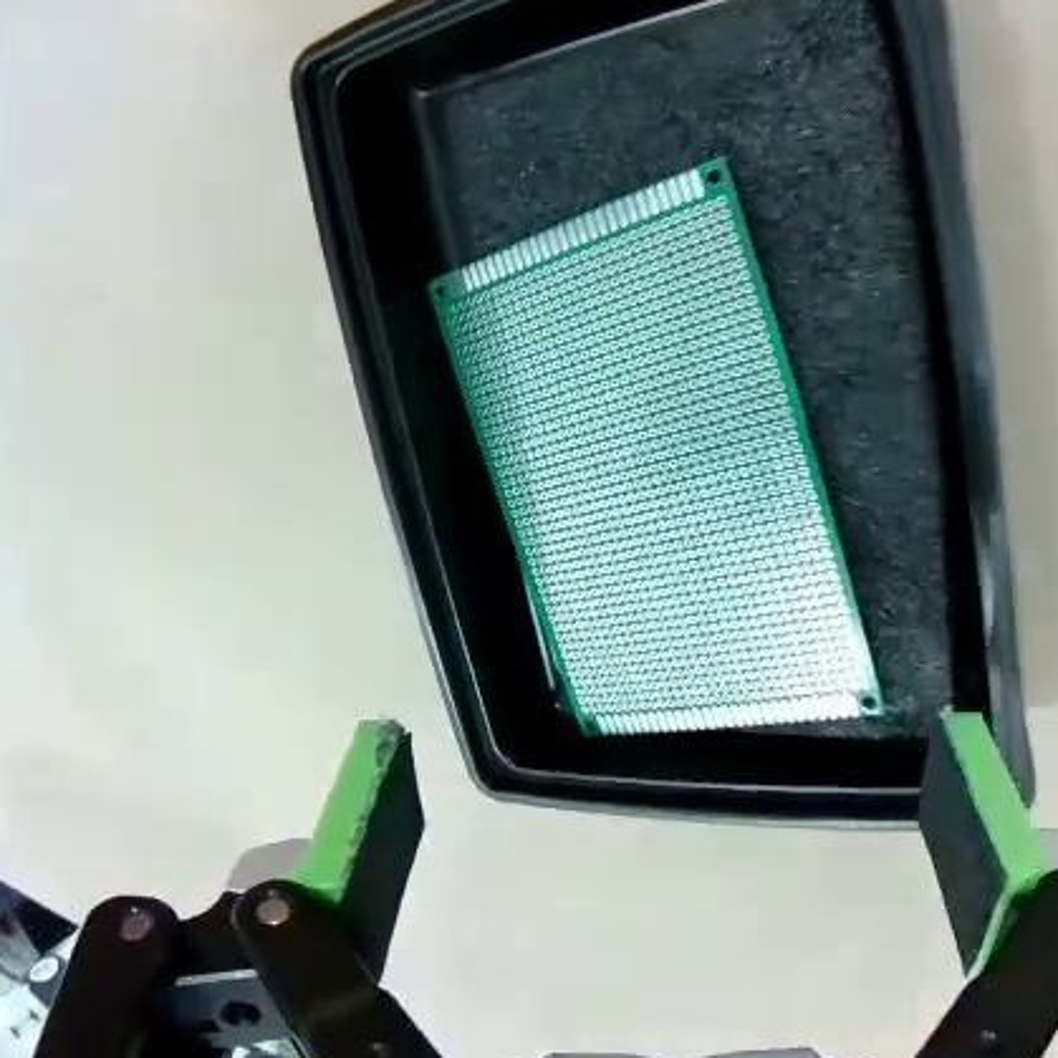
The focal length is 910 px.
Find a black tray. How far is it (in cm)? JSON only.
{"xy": [448, 150], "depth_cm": 19.8}
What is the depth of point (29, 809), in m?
0.464
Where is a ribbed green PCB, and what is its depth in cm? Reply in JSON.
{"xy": [617, 344], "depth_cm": 19.1}
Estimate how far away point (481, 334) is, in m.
0.204
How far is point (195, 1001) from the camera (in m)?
0.097
